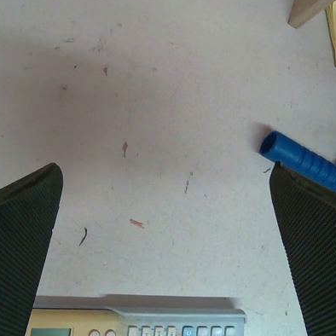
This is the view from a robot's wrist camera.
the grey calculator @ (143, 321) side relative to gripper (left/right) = Left
